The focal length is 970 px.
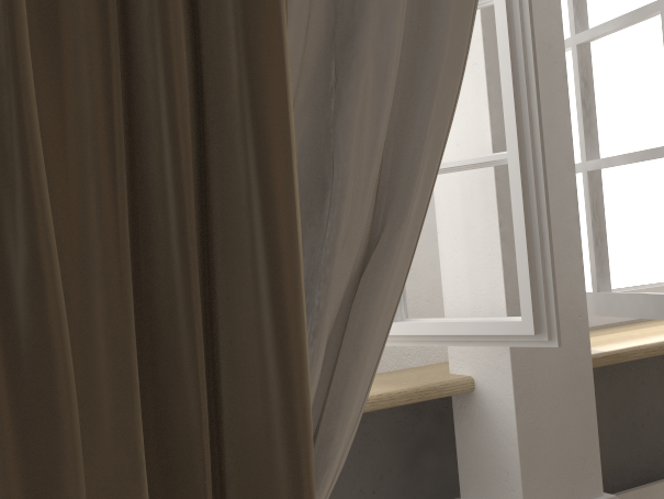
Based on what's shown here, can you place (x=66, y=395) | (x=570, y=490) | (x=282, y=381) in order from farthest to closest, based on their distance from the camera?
(x=570, y=490) → (x=282, y=381) → (x=66, y=395)

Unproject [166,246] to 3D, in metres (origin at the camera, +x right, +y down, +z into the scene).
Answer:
(-0.18, 0.00, 1.05)

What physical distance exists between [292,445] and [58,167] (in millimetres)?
372

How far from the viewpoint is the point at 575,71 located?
2.06m

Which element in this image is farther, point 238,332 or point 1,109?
point 238,332

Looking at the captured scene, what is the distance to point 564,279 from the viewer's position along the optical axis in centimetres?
185

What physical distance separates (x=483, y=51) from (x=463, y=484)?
2.79ft

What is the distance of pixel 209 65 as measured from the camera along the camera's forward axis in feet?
3.52

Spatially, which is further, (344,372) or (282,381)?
(344,372)

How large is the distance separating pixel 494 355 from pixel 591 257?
40 centimetres

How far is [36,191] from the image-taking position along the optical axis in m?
0.92

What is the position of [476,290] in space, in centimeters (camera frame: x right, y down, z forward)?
(28, 8, 185)

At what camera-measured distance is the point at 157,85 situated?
1.04m

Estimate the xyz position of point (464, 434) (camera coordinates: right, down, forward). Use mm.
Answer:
(265, 368, 1923)

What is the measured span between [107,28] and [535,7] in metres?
1.04

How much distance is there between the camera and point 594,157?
2.07 m

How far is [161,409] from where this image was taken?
1069 millimetres

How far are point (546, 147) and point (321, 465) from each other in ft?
2.98

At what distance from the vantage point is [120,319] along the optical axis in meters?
1.04

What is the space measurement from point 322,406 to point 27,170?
488mm

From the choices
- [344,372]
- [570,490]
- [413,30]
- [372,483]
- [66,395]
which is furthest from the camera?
[372,483]

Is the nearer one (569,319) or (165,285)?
(165,285)

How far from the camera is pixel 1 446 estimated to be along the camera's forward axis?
35.2 inches
